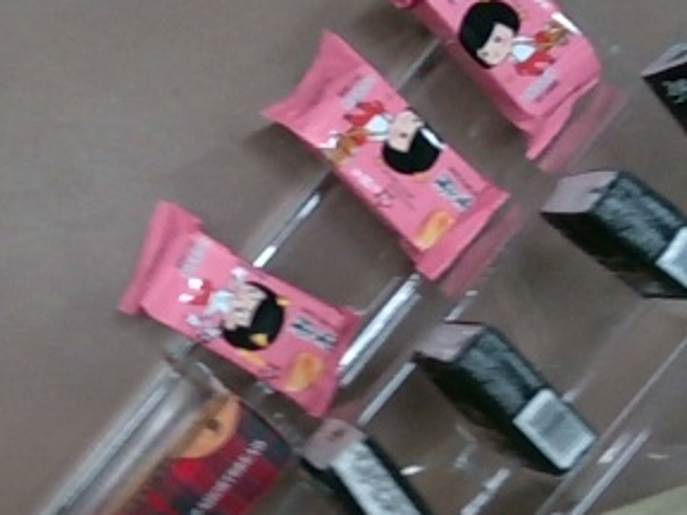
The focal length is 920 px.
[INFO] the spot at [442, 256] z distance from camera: 48.2cm
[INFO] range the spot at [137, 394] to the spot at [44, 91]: 17.3cm
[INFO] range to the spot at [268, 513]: 50.1cm
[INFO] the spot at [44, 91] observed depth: 49.6cm
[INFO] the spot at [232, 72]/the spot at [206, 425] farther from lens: the spot at [232, 72]
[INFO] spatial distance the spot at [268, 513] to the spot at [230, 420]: 12.2cm
